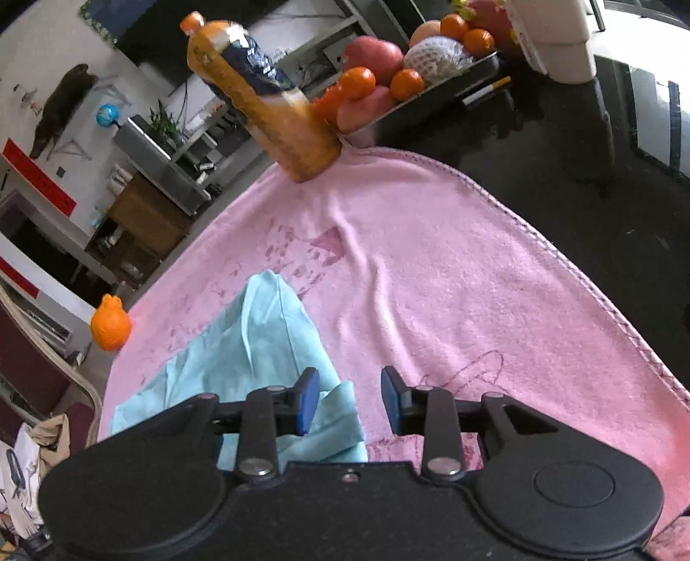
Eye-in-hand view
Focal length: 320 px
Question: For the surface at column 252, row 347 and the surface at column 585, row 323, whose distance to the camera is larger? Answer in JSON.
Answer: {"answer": "surface at column 252, row 347"}

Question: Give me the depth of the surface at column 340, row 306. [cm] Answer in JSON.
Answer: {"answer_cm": 25.1}

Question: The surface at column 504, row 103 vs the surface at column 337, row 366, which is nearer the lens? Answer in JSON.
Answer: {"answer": "surface at column 337, row 366"}

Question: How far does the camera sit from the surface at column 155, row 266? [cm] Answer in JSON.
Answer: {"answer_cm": 223.2}

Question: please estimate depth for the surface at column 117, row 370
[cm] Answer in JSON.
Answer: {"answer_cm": 50.9}

